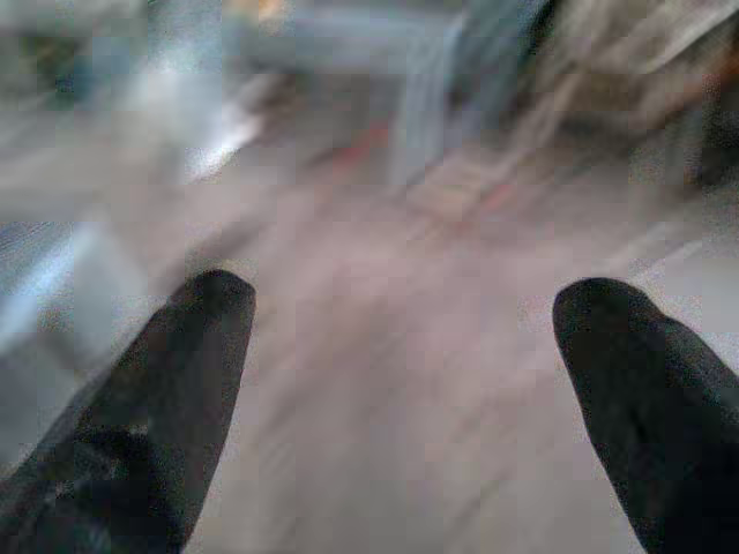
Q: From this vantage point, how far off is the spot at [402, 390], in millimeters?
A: 956 millimeters.
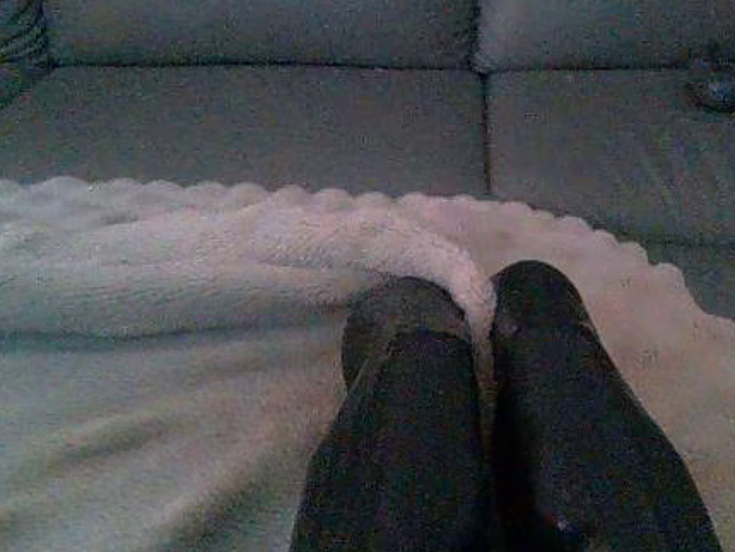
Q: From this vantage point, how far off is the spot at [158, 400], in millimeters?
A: 101 millimeters.
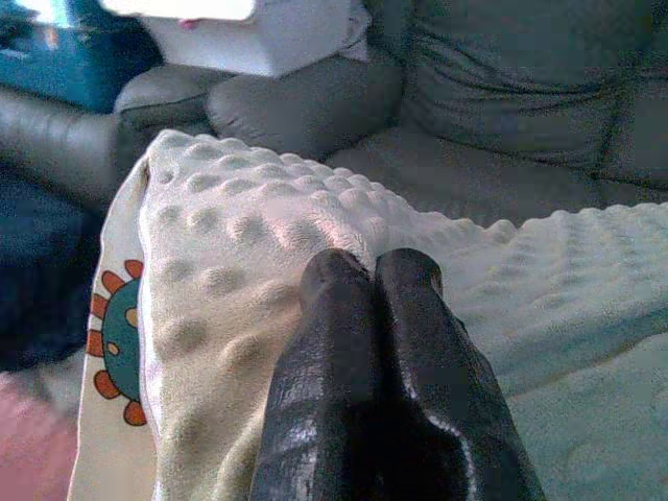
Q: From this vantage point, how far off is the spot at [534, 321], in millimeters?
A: 110 millimeters.
